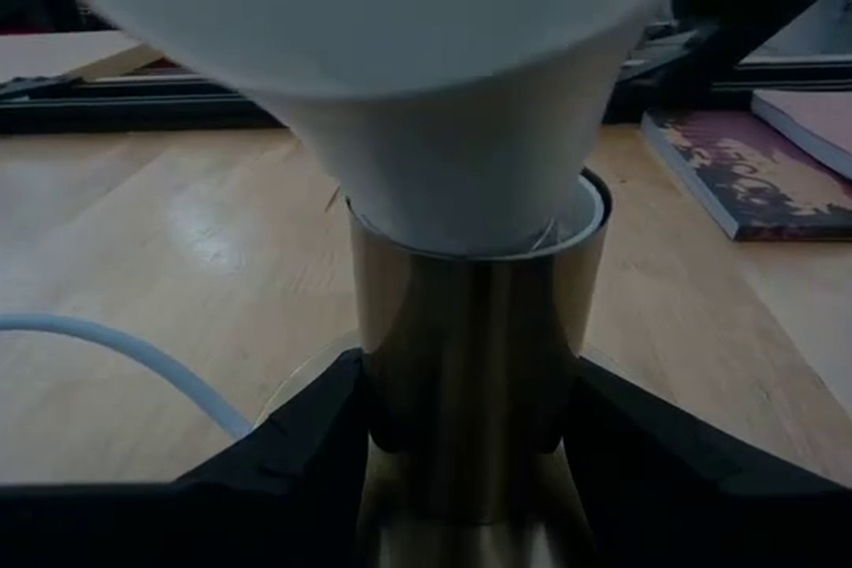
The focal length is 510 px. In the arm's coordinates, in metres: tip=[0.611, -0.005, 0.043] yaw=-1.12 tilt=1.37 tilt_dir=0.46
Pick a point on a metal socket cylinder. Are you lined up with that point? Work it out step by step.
Metal socket cylinder: at (470, 321)
Spot straight below the gripper: (467, 475)
Offset right in the image ~ -0.001 m
Offset up in the image ~ -0.028 m, ignoring height (the point only appears above the landing spot because of the viewpoint)
Image right, in the arm's axes = (cos(yaw), sin(yaw)) = (cos(-1.12), sin(-1.12)) = (0.436, -0.900)
Image up, in the arm's axes = (-sin(yaw), cos(yaw)) = (0.900, 0.436)
Move = offset right * image right + offset up * image up = -0.001 * (0.436, -0.900) + (-0.028) * (0.900, 0.436) = (-0.026, -0.011) m
New position = tip + move = (0.611, -0.005) + (-0.026, -0.011) = (0.585, -0.016) m
Distance to move = sqrt((-0.026)**2 + (-0.011)**2) = 0.028 m
Lined up (within 0.02 m)? 0.028 >= 0.02, so no
